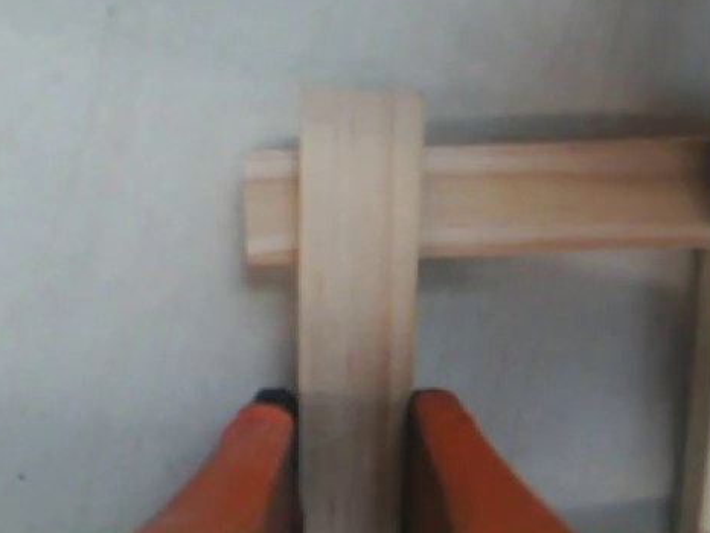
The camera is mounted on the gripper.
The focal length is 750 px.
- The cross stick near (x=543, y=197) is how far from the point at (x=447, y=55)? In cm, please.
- approximately 3.0 cm
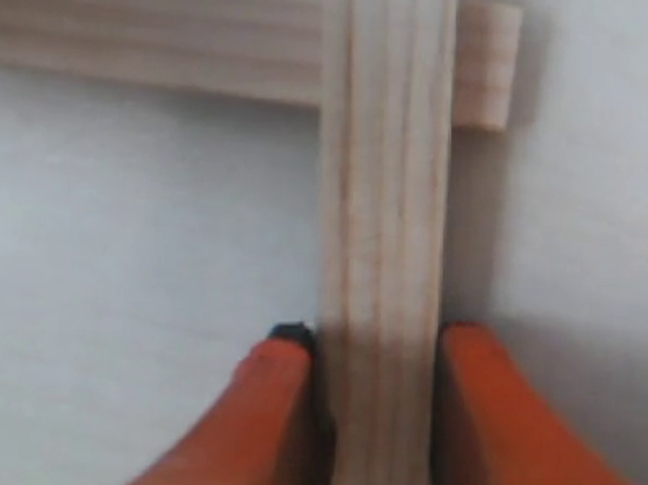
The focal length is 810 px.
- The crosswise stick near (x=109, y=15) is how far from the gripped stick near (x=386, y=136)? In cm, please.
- approximately 4.1 cm
